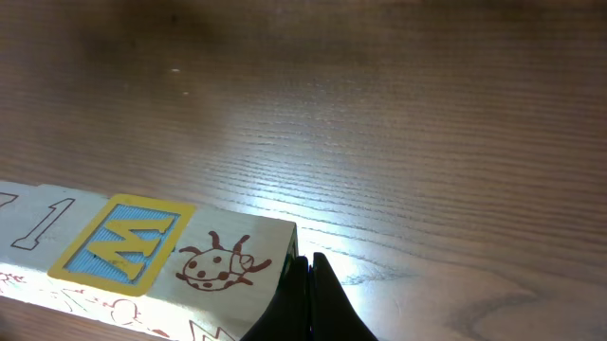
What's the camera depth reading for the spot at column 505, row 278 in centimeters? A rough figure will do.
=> It's 21 centimeters away.
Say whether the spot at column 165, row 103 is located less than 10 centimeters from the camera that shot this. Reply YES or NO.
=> NO
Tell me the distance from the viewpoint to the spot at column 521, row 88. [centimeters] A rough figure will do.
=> The depth is 18 centimeters.
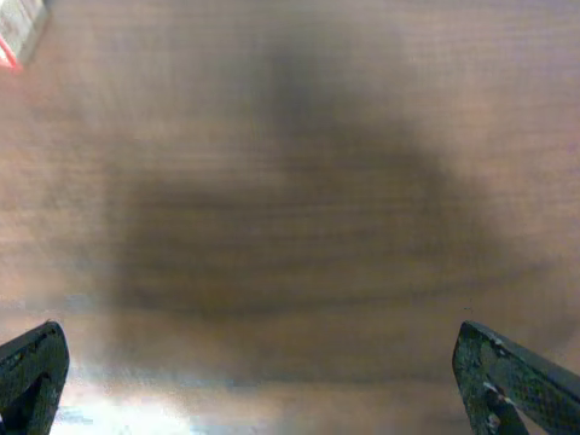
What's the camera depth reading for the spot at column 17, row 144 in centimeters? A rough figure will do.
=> It's 15 centimeters away.
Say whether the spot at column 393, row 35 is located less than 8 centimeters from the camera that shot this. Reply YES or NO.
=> NO
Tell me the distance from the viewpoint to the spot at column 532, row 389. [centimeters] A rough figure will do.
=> The depth is 7 centimeters.
